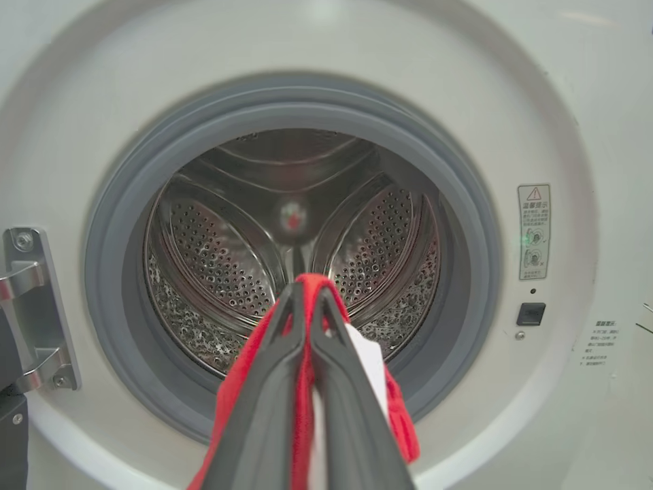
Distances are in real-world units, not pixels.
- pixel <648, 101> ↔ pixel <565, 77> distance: 6.1 centimeters
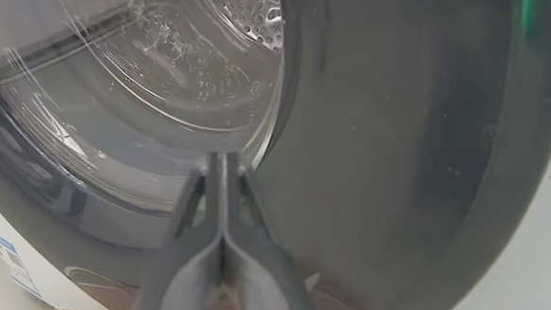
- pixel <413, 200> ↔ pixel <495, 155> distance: 3.3 centimeters
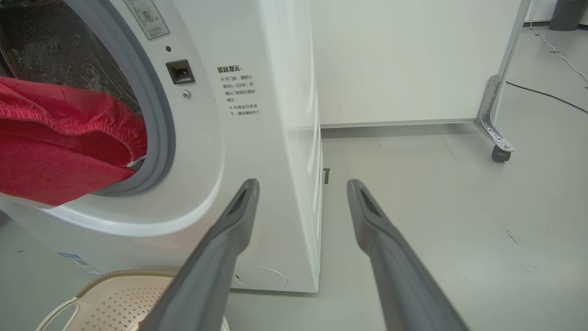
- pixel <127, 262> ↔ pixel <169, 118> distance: 37.4 centimeters
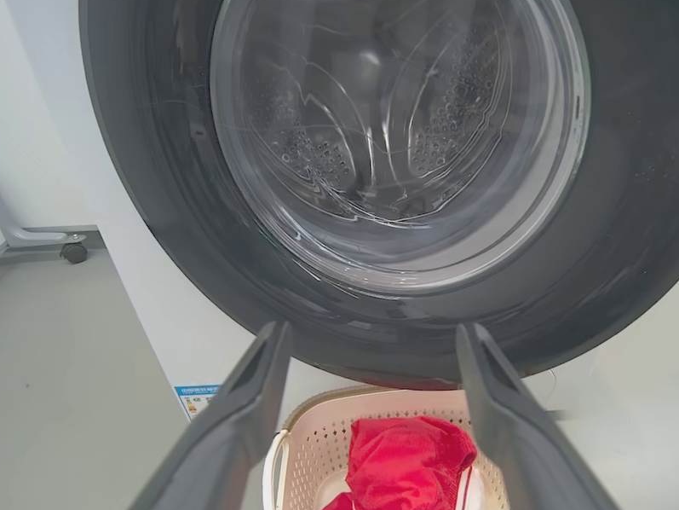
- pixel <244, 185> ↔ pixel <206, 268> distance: 9.1 centimeters
